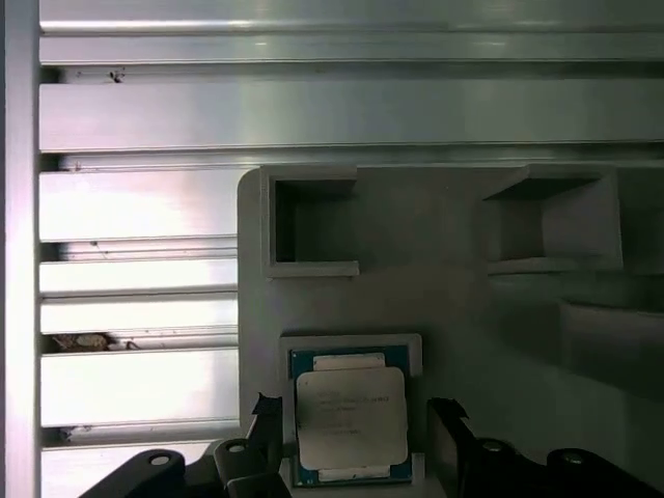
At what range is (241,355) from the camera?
17.3 cm

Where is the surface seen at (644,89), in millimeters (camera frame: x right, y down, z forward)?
(150, -79, 194)

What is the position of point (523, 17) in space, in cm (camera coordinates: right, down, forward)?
(9.2, -11.3, 19.3)

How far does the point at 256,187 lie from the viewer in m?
0.177

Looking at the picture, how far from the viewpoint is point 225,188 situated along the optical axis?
181mm

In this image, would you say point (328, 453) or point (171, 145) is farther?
point (171, 145)

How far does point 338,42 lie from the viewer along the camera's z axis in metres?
0.188

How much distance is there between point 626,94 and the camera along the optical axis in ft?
0.633

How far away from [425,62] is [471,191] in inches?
2.56

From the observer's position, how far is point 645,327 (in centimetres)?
13.6

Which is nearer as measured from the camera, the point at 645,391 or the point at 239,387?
the point at 645,391

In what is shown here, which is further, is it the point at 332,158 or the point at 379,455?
the point at 332,158

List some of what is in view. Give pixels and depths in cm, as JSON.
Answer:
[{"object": "cpu", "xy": [351, 421], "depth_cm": 16.0}, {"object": "grey tray", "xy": [445, 310], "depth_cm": 17.8}]

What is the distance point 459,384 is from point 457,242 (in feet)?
0.202

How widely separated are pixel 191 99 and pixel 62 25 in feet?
0.218

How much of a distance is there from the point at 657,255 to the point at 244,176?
0.186 m

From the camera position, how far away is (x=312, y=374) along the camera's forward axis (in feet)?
0.525

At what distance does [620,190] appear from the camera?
18.4 cm
